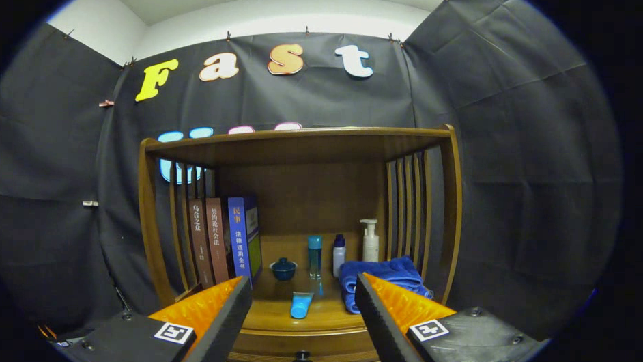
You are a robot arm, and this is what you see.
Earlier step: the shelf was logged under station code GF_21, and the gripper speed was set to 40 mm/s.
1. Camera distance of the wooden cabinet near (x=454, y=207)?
36.1 cm
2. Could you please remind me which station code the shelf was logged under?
GF_21
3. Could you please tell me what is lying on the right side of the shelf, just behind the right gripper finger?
It is a folded blue towel.
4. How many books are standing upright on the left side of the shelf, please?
Three books.
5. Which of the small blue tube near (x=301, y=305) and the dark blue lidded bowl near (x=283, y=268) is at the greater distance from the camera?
the dark blue lidded bowl
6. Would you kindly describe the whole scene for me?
A wooden shelf unit with slatted sides stands in front of black sheeting, with colourful letters hung above it. Books stand on the left of the shelf, with a small cup, a few bottles, a tube and a folded cloth further along. Two gripper fingers with orange parts and square black-and-white markers reach in from the bottom.
